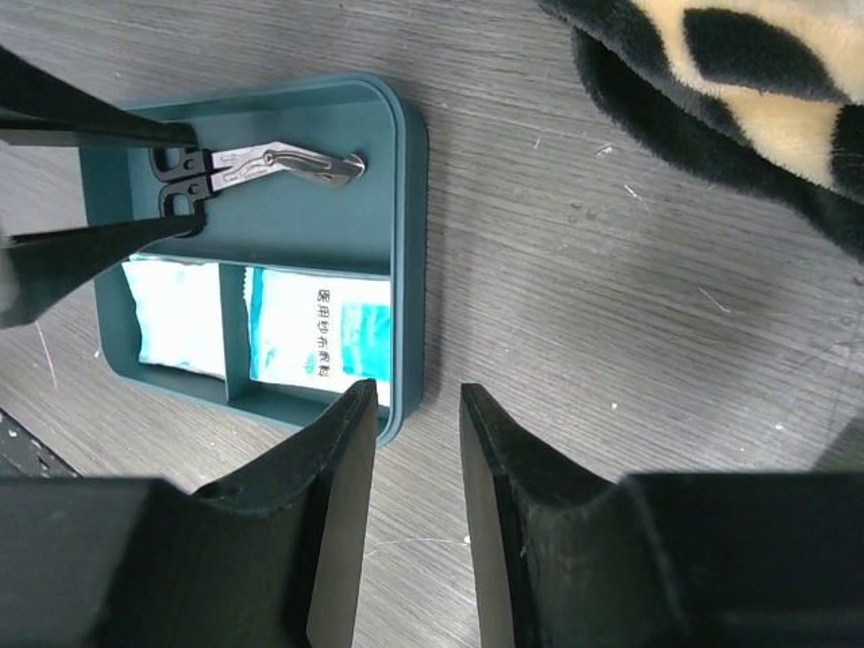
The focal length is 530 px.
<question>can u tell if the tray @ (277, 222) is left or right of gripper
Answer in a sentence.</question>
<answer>With the gripper as reference, the tray @ (277, 222) sits to the left.</answer>
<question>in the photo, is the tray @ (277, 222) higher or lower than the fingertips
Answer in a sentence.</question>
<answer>The tray @ (277, 222) is higher in the photo.</answer>
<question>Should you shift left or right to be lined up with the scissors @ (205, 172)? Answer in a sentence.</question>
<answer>Horizontally, the scissors @ (205, 172) is offset from the gripper to the left.</answer>
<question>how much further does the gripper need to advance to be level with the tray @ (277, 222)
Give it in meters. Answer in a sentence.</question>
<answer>Measured along the approach axis, the fingertips are short of the tray @ (277, 222) by 0.133 meters.</answer>
